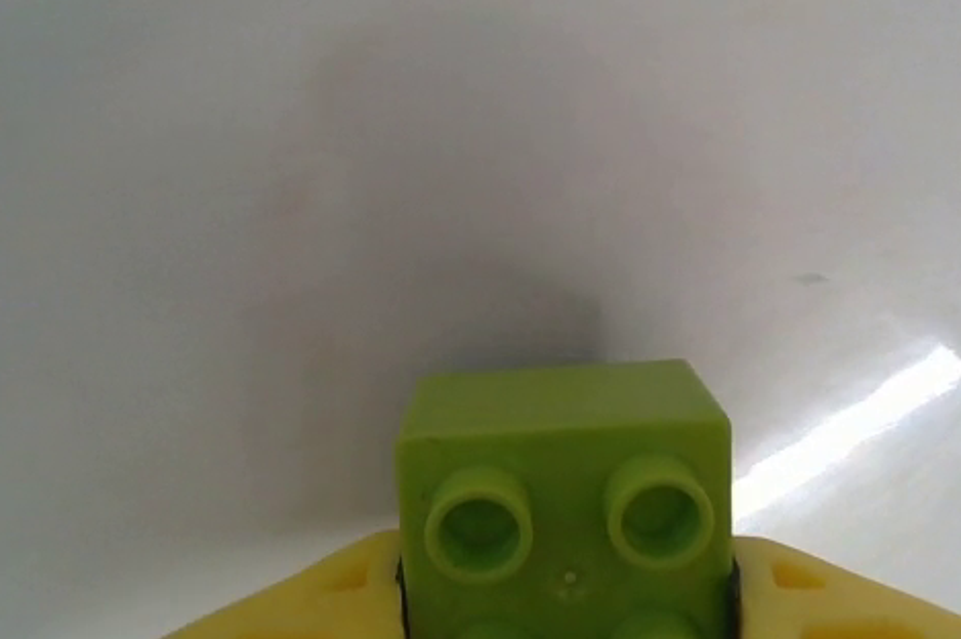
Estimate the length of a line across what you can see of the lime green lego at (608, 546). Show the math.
Actual size ≈ 3.1 cm
Edges: (402, 559), (729, 539)
Apparent size = √((729 - 402)² + (559 - 539)²) = 328 px
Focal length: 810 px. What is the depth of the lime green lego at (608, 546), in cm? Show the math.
Depth = focal length · actual size / apparent size = 810 · 3.1 / 328 = 7.7 cm
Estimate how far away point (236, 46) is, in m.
0.091
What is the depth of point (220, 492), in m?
0.102
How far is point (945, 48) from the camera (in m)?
0.104
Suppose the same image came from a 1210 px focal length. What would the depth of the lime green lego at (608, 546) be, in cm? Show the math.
Depth = focal length · actual size / apparent size = 1210 · 3.1 / 328 = 11.4 cm
